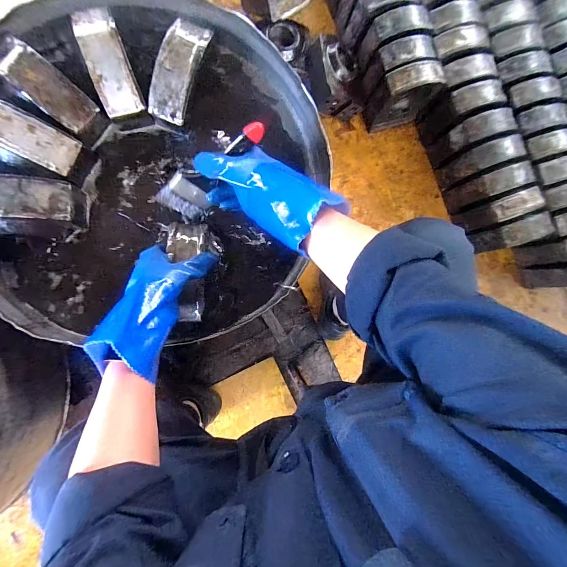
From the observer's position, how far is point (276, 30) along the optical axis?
79.4cm

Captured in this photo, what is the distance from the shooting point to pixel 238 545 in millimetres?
244

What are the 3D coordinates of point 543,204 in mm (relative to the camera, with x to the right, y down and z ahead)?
(690, -211, 766)

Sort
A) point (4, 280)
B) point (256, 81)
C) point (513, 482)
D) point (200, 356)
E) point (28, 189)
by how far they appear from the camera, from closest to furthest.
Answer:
point (513, 482) < point (28, 189) < point (4, 280) < point (256, 81) < point (200, 356)

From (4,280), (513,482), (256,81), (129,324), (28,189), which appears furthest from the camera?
(256,81)

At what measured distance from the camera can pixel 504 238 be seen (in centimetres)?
77.2

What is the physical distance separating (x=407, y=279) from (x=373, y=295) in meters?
0.035

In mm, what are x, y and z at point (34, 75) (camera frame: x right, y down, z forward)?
(-351, -293, 407)

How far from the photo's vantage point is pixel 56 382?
0.541 m

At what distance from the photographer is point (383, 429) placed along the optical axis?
21.8 centimetres

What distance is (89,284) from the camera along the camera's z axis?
1.555 ft

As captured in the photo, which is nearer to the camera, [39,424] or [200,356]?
[39,424]

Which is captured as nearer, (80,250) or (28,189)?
(28,189)

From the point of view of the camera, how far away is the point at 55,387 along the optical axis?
1.758ft

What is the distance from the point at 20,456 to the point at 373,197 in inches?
37.75

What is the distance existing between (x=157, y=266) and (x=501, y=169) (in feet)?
2.890

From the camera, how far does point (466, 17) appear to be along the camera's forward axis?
2.532ft

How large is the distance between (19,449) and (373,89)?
1.096 meters

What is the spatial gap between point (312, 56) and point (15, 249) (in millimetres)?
808

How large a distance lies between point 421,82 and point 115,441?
37.11 inches

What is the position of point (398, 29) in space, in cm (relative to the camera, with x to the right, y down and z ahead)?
(29.3, -64.4, 73.3)

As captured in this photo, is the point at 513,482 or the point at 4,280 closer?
the point at 513,482

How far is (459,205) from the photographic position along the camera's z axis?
0.842 meters
